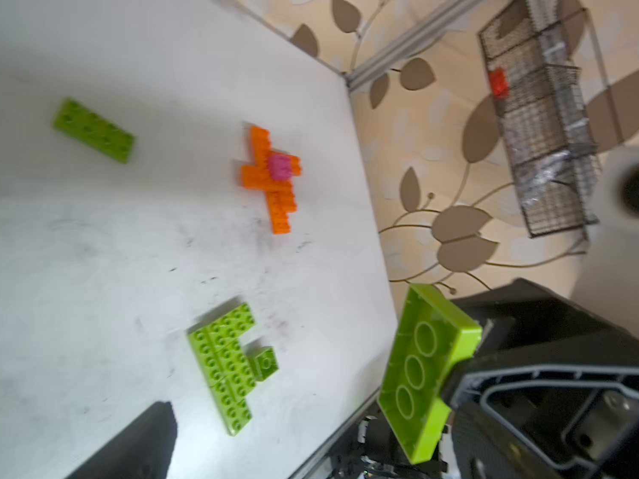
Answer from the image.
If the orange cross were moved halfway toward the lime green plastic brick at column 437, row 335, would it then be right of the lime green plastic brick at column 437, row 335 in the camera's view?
No.
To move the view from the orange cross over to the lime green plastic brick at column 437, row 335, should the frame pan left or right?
Right.
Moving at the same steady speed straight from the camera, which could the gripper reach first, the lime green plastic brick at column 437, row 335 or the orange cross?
The lime green plastic brick.
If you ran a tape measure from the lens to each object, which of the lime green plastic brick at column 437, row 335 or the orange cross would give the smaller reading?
The lime green plastic brick.
